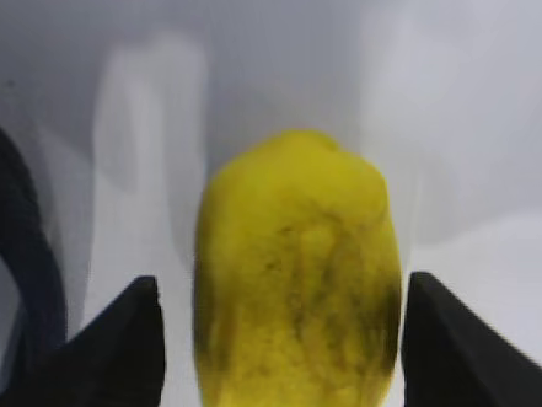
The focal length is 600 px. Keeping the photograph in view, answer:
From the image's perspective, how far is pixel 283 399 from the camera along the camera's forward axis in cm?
10.9

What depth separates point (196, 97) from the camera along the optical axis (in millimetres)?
157

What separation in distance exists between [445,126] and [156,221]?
0.079 meters

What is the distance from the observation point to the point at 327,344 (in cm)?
10.9

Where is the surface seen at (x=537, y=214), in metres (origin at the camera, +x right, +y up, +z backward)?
(0.064, -0.003, -0.145)

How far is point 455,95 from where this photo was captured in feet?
0.474

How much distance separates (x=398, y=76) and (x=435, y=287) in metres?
0.059

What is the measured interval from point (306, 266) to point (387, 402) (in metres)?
0.070

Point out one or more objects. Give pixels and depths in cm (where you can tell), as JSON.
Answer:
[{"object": "bag", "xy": [11, 248]}, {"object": "lemon", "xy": [298, 298], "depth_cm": 10.8}]

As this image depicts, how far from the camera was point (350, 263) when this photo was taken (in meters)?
0.111

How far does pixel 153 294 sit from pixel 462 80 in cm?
8.8

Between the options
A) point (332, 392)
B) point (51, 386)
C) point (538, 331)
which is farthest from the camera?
point (538, 331)

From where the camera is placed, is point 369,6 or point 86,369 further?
point 369,6

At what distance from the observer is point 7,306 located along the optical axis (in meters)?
0.176

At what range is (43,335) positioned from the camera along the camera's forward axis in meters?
0.172

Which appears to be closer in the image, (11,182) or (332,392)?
(332,392)

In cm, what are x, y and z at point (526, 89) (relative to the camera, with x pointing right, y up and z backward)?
(6.0, 2.7, -14.1)

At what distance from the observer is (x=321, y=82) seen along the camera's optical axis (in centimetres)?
15.0
